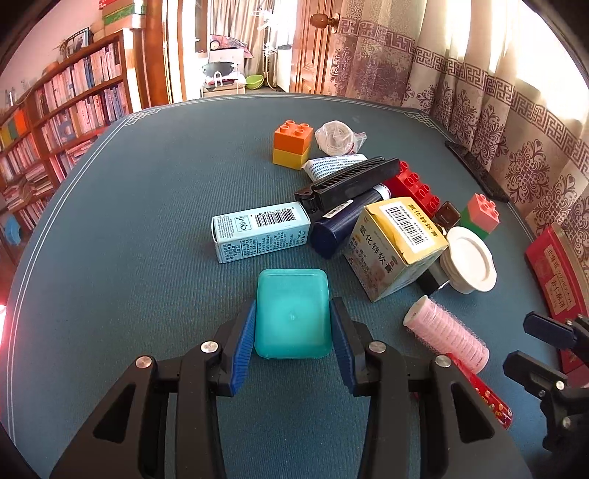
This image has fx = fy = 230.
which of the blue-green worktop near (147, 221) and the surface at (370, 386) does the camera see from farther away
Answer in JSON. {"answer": "blue-green worktop near (147, 221)"}
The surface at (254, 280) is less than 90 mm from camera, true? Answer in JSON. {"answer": false}
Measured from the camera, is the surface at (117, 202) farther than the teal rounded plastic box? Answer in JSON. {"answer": true}
